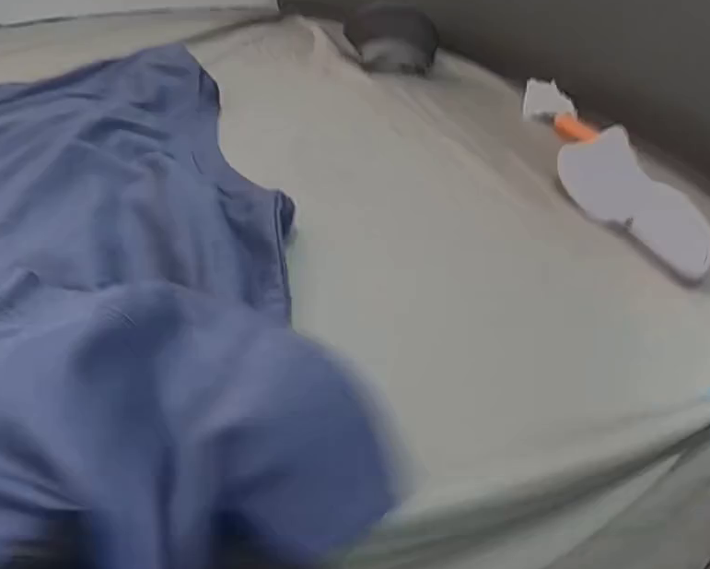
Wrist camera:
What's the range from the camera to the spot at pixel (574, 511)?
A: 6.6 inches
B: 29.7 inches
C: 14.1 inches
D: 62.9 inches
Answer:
A
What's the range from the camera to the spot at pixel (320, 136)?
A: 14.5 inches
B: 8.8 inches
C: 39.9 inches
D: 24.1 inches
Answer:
A
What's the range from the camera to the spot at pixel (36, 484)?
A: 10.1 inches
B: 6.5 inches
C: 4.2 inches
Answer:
C
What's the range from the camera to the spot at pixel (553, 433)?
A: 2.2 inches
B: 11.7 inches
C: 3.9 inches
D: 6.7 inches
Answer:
D
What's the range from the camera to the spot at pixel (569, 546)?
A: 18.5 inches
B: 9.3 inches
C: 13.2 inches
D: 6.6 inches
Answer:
D
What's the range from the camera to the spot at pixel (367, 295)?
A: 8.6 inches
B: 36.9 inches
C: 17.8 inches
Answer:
A
